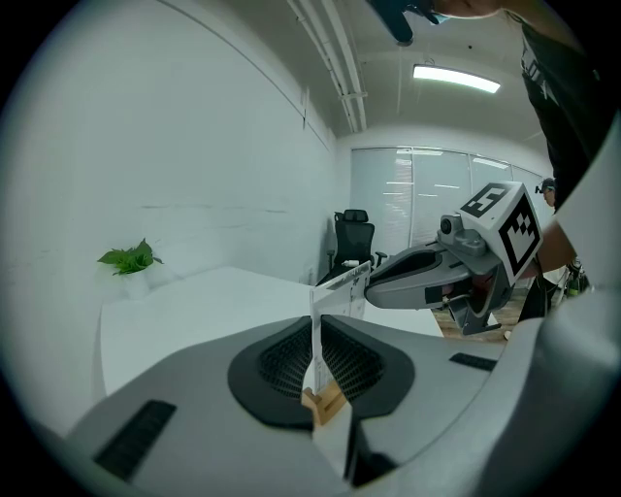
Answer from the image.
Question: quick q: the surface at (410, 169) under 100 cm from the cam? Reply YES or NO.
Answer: NO.

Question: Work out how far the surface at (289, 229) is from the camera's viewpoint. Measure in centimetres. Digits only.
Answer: 123.7

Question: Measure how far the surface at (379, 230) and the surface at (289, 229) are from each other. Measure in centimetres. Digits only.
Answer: 161.0

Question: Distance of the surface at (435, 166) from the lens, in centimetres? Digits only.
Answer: 171.6

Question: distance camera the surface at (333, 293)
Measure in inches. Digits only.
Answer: 5.0

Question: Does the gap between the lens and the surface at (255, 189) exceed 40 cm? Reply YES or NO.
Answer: YES.

